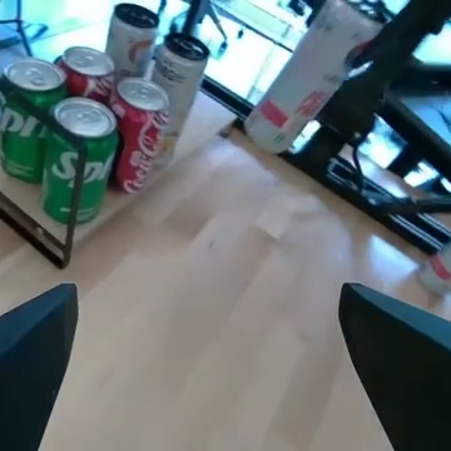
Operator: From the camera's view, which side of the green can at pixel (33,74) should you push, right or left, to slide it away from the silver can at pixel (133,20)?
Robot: Right.
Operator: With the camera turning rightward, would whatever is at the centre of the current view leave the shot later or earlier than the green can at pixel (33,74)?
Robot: Later.
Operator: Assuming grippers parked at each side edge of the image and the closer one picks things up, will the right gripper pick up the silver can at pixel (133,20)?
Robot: No.
